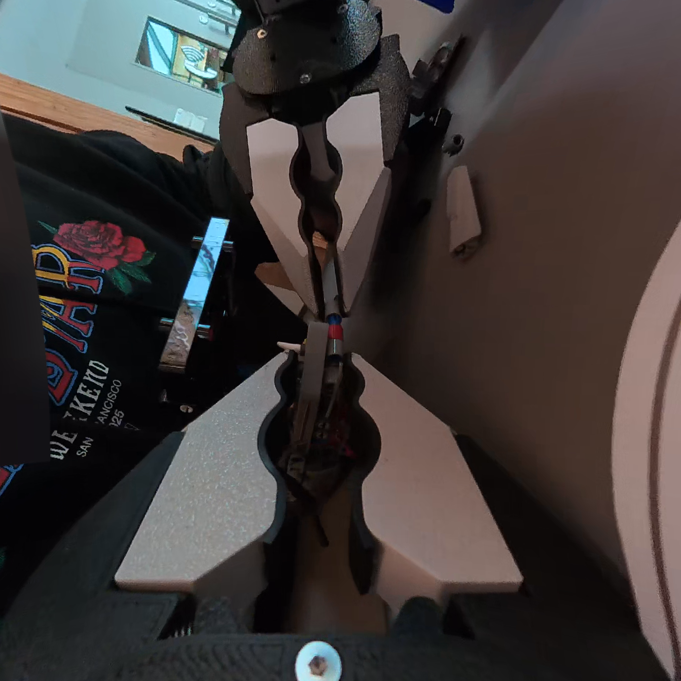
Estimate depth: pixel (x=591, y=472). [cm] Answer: ~8.3 cm.
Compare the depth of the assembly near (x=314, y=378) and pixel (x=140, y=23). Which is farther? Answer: Pixel (x=140, y=23).
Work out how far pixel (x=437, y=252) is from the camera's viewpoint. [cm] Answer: ~17.8 cm.
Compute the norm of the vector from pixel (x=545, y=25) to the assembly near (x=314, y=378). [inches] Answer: ~5.5 in.
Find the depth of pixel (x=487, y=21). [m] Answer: ~0.194 m.
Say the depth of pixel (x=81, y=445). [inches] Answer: ~8.5 in.
